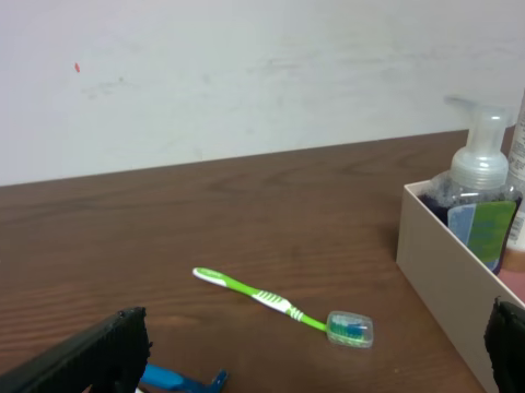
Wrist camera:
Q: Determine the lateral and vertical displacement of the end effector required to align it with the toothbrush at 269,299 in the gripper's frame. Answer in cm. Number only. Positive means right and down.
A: -3.5, 14.8
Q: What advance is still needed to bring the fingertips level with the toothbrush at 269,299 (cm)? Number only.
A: 17.2
